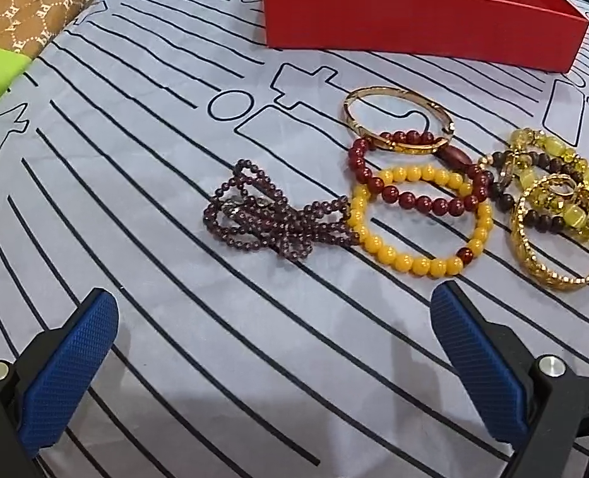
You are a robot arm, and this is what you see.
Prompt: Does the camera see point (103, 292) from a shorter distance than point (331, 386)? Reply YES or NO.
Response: YES.

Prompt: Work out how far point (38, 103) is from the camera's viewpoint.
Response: Looks like 0.204 meters.

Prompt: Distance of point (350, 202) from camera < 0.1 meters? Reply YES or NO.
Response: NO.

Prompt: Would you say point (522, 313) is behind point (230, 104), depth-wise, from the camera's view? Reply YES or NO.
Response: NO.

